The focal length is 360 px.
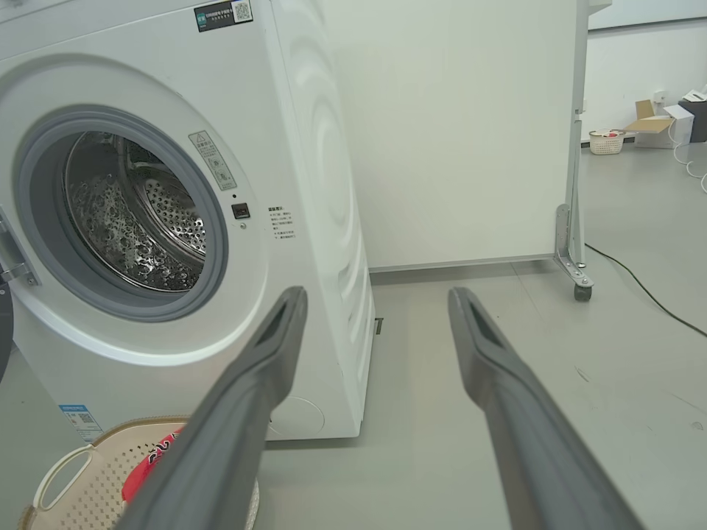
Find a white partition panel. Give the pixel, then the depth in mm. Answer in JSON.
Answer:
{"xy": [467, 133], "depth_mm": 924}

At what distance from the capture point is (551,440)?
0.199 ft

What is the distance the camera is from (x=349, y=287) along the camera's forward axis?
697 millimetres

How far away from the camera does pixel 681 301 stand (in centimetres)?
85.7

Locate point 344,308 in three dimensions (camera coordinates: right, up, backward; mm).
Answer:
(-16, -78, -638)

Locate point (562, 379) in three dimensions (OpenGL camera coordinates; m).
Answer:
(0.428, -0.234, -0.705)

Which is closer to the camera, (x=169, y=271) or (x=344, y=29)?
(x=169, y=271)

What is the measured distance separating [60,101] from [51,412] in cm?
82.3

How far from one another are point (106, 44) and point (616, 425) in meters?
0.925

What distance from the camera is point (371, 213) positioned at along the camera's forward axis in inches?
41.65

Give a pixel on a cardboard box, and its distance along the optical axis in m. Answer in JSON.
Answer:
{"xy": [654, 124], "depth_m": 2.470}

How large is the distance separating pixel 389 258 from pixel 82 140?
0.777 meters

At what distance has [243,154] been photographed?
459 millimetres

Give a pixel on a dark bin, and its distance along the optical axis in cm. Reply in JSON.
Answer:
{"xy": [702, 117], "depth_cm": 243.8}

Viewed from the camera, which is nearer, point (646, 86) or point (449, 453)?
point (449, 453)

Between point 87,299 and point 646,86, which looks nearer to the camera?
point 87,299

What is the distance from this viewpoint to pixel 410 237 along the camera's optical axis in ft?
3.515

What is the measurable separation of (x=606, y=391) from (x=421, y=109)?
0.752 meters

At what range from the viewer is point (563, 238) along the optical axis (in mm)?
1019

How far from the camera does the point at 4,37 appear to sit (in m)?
0.431
